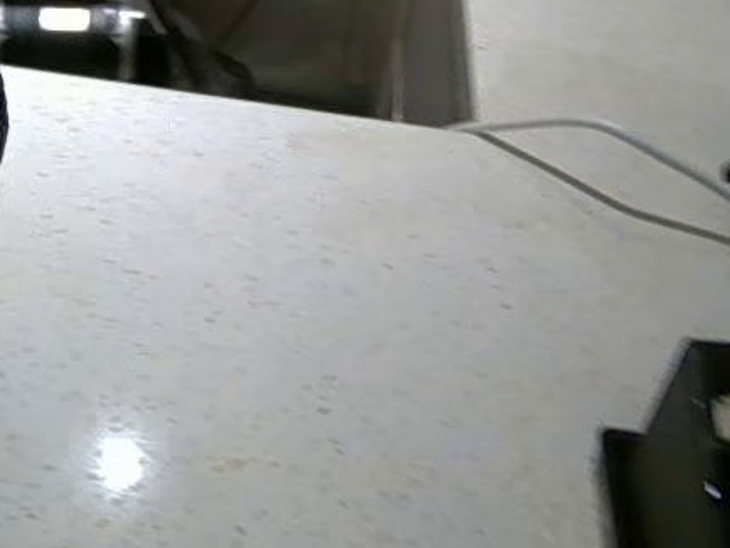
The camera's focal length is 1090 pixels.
1. Camera-wise, the point at (349, 91) or the point at (179, 511), which is closer?
That would be the point at (179, 511).
2. What is the distance between the point at (34, 39) and the point at (54, 420), measured point to point, in mm?
About 967 millimeters apart.
3. Tell me how far into the scene the point at (174, 162) sits, measured from the camera. (in mm)
About 563 millimeters from the camera.
4. For my depth test, please say which of the point at (54, 420) and the point at (257, 59) is the farther object.
The point at (257, 59) lies farther out.
